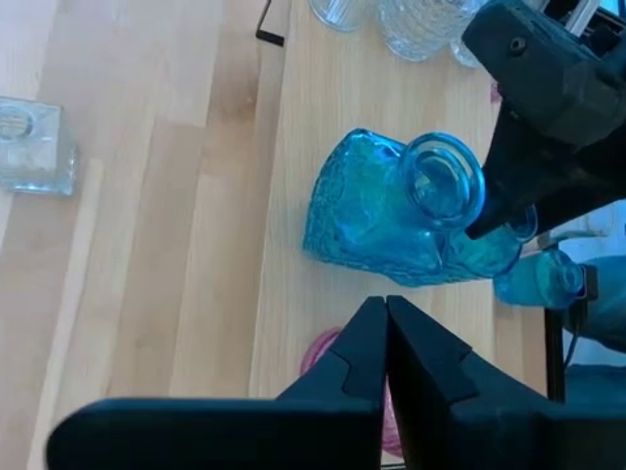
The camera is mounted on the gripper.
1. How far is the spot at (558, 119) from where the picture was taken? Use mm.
About 129 millimetres.
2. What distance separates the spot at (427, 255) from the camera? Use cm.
I'd estimate 20.8 centimetres.
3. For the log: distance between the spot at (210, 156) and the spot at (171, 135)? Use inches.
1.6 inches or so.
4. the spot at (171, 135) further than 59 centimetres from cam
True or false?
false
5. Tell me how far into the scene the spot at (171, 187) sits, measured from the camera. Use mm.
The depth is 411 millimetres.
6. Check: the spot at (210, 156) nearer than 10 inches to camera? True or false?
false
